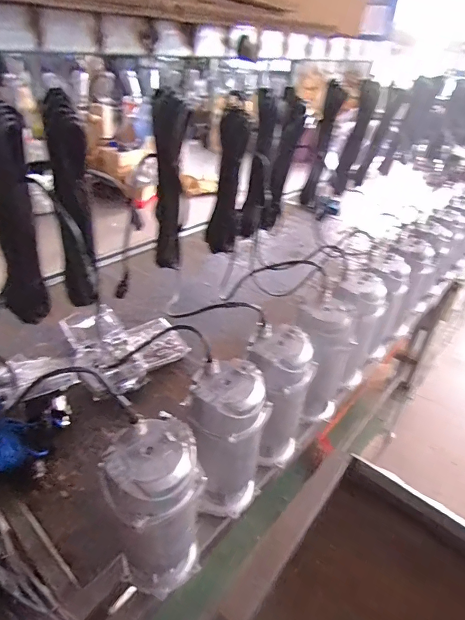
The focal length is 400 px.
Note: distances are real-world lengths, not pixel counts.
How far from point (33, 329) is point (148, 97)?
84.2cm

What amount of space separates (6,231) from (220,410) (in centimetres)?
43.4

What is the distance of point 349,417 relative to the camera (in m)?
1.89

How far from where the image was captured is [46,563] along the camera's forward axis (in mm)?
706

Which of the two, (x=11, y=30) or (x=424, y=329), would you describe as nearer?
(x=11, y=30)

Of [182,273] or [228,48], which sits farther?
[182,273]

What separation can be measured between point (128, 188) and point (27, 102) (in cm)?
21.0

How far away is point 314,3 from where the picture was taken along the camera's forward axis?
94.6 centimetres

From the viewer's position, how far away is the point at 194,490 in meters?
0.56

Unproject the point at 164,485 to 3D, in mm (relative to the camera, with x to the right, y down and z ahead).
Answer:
(-89, 228, 513)

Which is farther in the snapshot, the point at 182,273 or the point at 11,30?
the point at 182,273

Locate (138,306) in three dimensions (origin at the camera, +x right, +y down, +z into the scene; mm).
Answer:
(-324, -12, 1366)

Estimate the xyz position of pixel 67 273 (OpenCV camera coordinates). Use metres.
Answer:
(-0.300, -0.066, 0.721)

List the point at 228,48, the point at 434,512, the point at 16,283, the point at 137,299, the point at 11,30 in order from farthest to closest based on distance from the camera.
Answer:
1. the point at 137,299
2. the point at 434,512
3. the point at 228,48
4. the point at 16,283
5. the point at 11,30

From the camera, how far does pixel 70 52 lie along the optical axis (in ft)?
1.97

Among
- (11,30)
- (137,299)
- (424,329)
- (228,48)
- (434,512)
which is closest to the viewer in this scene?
(11,30)

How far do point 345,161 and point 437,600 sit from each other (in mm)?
1224

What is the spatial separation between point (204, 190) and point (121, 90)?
0.25 m

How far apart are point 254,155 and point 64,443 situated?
0.80m

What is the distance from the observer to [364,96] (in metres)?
1.24

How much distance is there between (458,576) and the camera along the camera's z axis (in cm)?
83.2

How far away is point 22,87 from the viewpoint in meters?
0.58

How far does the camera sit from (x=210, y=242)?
1.01 meters
